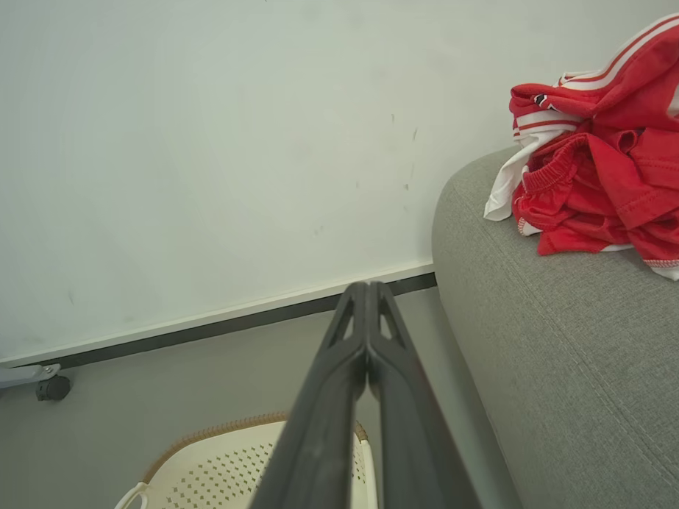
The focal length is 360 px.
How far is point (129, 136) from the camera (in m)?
0.586
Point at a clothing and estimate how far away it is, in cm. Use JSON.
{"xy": [630, 166], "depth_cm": 25.1}
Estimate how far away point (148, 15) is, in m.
0.496
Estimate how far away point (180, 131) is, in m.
0.589
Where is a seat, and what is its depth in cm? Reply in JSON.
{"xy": [608, 374], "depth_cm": 23.6}
